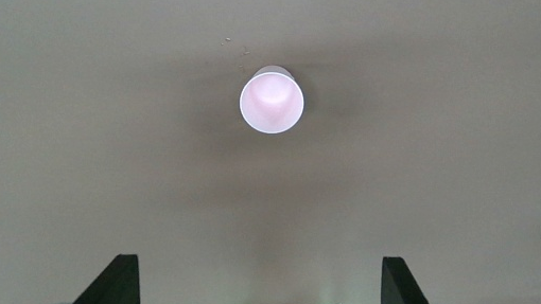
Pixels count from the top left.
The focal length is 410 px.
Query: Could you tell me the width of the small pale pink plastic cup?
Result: Roughly 0.078 metres.
